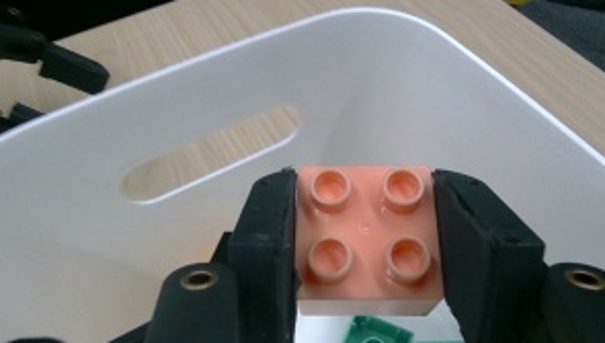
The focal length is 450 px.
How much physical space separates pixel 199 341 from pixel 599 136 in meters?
0.355

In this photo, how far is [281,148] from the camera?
21.7cm

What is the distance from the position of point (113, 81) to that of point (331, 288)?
1.121ft

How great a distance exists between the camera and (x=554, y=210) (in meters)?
0.150

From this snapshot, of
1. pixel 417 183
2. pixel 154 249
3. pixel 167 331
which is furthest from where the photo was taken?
pixel 154 249

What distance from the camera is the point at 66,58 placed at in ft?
0.975

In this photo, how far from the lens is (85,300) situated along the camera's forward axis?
0.630 feet

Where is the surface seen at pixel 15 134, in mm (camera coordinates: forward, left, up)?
(144, 90, 12)

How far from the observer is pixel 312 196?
100 millimetres

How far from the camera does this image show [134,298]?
0.223 metres

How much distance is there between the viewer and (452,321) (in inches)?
9.38

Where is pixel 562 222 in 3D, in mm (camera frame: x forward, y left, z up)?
(149, -90, -18)

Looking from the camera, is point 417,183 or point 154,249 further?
point 154,249

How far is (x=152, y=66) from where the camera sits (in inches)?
15.19

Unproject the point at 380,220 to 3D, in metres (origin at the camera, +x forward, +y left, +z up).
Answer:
(0.101, -0.018, -0.011)

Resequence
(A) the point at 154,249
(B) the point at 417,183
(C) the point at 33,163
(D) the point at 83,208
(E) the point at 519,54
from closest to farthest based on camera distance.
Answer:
1. (B) the point at 417,183
2. (C) the point at 33,163
3. (D) the point at 83,208
4. (A) the point at 154,249
5. (E) the point at 519,54

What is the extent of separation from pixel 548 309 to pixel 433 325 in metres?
0.186

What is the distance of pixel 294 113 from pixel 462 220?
10.68 inches

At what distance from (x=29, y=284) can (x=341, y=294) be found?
12.6 centimetres

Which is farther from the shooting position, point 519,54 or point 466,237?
point 519,54

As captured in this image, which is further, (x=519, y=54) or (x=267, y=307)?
(x=519, y=54)

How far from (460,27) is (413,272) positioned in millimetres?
362

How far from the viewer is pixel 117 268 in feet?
0.682
